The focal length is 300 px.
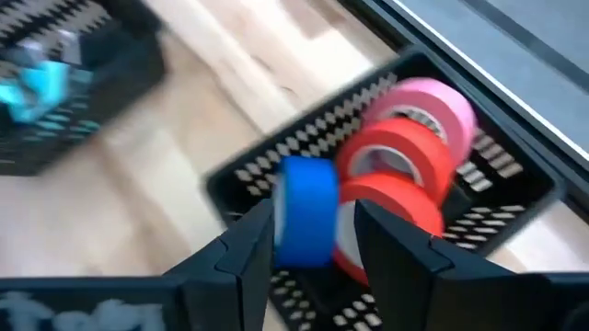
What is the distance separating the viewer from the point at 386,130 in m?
0.159

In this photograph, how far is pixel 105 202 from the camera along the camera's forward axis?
21.3cm

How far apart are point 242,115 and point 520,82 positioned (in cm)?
122.3

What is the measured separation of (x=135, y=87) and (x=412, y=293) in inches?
8.98

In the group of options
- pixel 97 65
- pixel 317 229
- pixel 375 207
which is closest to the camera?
pixel 375 207

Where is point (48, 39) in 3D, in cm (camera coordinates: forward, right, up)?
(24.0, -19.8, 10.0)

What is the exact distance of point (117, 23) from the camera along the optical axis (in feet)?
0.855

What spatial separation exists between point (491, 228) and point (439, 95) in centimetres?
7.8

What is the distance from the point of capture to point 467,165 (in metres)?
0.199

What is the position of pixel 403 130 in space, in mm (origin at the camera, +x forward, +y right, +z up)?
(157, 58, 18)

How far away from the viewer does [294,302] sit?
0.530 feet

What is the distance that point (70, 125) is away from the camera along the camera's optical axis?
20.1cm

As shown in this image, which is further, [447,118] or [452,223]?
[452,223]

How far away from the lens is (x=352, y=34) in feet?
0.829

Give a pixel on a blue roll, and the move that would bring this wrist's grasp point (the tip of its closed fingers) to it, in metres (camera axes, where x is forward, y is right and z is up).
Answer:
(306, 213), offset (0.032, -0.004, -0.005)

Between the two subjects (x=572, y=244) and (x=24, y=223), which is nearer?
(x=572, y=244)

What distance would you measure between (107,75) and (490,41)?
1.348m

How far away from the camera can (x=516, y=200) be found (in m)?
0.174
